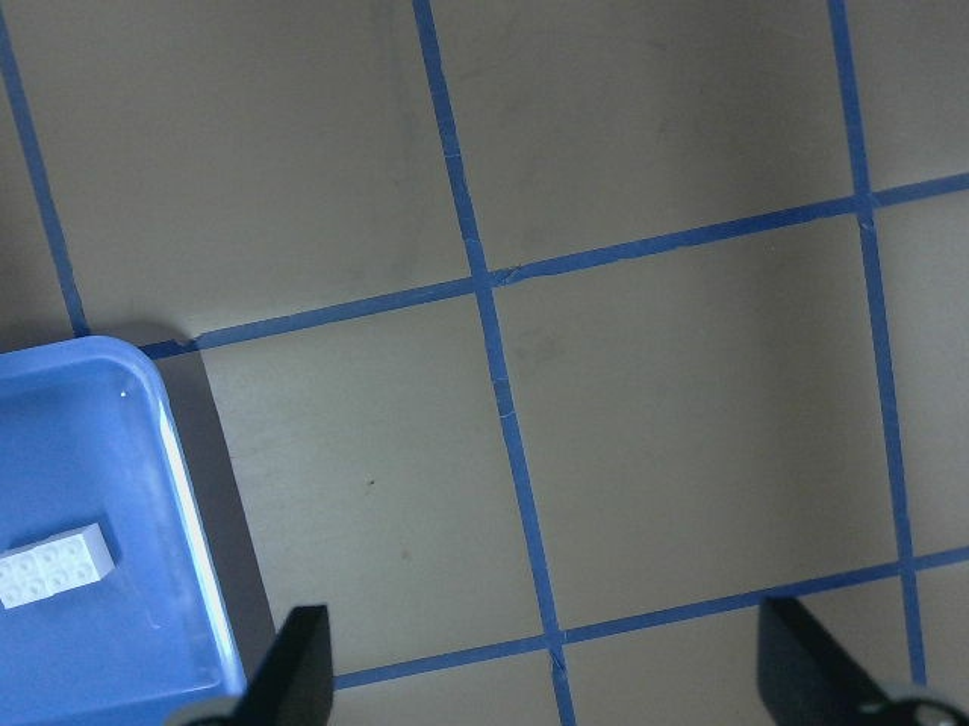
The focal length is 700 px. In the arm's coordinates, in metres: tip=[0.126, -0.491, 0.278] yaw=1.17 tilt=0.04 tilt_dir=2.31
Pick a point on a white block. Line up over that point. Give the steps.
White block: at (68, 560)
Going straight down, the gripper lands at: (501, 419)
Offset right in the picture ≈ -0.265 m
Offset up in the picture ≈ -0.079 m
Picture right, in the arm's axes = (cos(yaw), sin(yaw)) = (cos(1.17), sin(1.17)) = (0.390, 0.921)
Picture up, in the arm's axes = (-sin(yaw), cos(yaw)) = (-0.921, 0.390)
Move = offset right × picture right + offset up × picture up = -0.265 × (0.390, 0.921) + (-0.079) × (-0.921, 0.390) = (-0.031, -0.275) m
Target = tip + move = (0.126, -0.491) + (-0.031, -0.275) = (0.095, -0.766) m
Length of the move = √((-0.031)² + (-0.275)²) = 0.277 m
Lined up before the move (within 0.02 m)? 0.277 ≥ 0.02, so no
